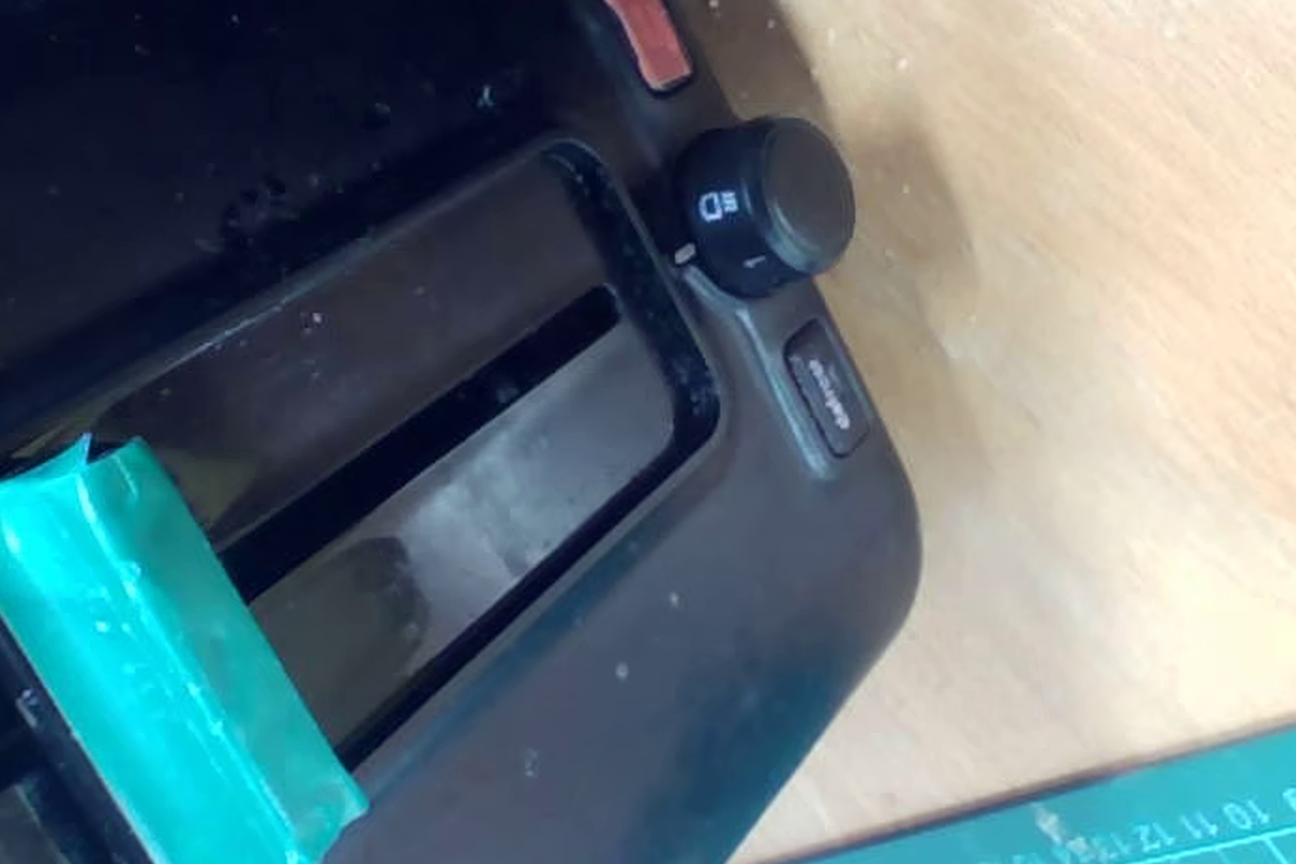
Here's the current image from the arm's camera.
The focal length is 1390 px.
A caption banner slides in from one edge of the photo. From which edge, top or bottom, must it come to cover the dark button at x=813, y=353 before the black dial?

bottom

Compared with the dark button at x=813, y=353, does the black dial have more room between it and the photo's bottom edge?

yes

